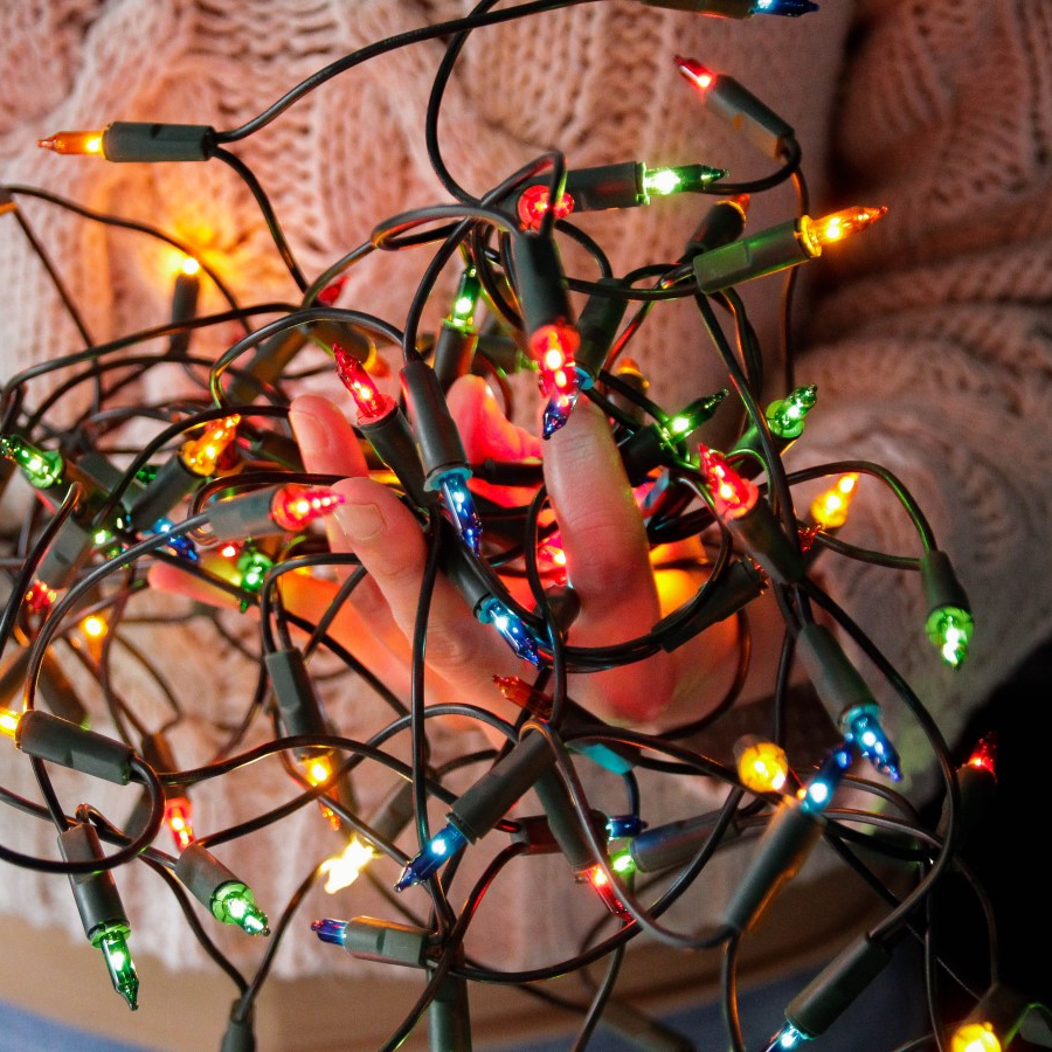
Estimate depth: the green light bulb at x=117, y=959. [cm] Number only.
38.2
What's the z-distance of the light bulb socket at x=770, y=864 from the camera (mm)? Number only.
331
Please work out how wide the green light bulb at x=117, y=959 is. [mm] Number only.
7
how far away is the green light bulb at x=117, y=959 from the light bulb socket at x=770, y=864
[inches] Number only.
6.6
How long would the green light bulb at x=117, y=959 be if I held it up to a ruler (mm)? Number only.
23
